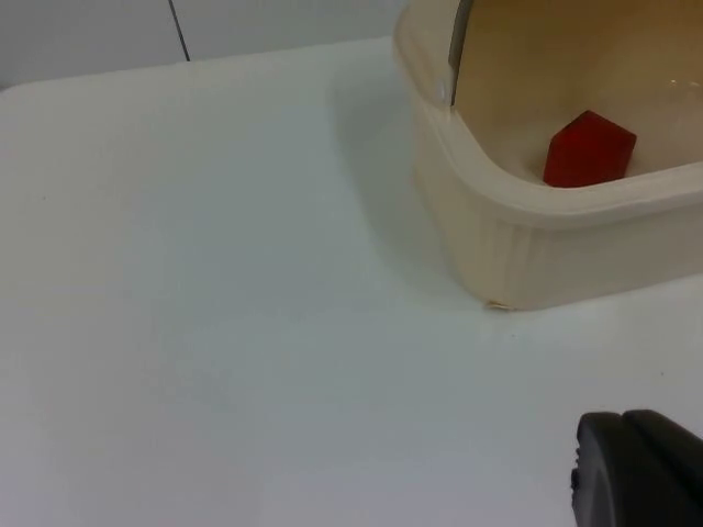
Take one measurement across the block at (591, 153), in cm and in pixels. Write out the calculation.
Real size: about 6.5 cm
Edges: (551, 142), (628, 164)
Size in pixels = sqrt((628 - 551)^2 + (164 - 142)^2) = 80 px
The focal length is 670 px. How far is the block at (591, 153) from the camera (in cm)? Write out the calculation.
Depth = focal length * real size / size in pixels = 670 * 6.5 / 80 = 54.4 cm
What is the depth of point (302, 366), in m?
0.491
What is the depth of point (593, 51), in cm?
60.4
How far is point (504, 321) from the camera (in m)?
0.506
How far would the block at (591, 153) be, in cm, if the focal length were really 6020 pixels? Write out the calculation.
Depth = focal length * real size / size in pixels = 6020 * 6.5 / 80 = 489.1 cm
